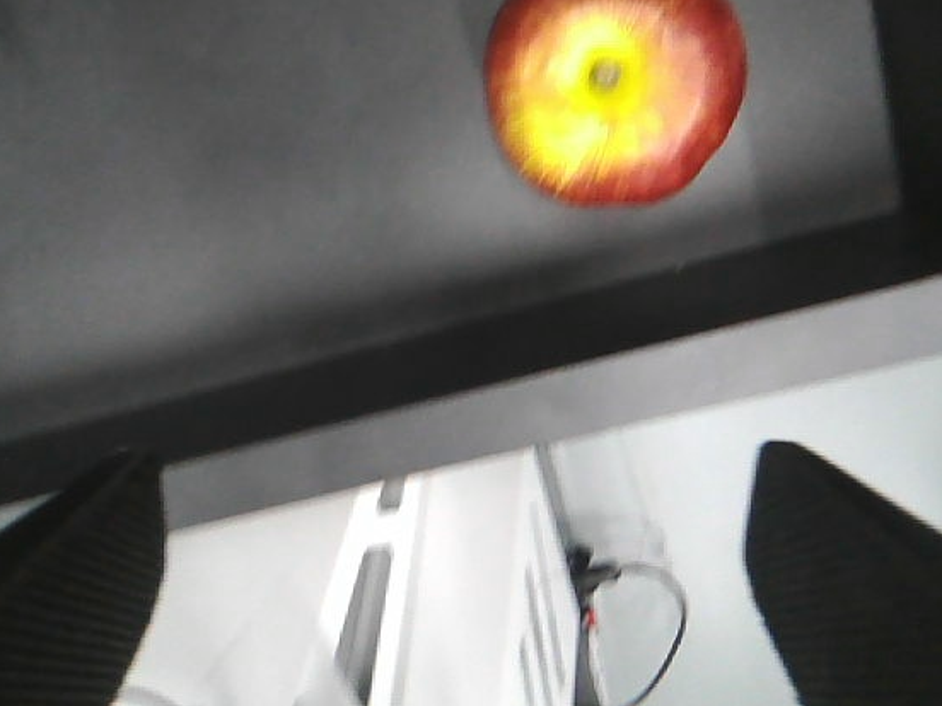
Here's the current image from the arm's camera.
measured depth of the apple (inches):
8.3
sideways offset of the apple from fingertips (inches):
right 1.6
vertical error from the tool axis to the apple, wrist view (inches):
up 1.9
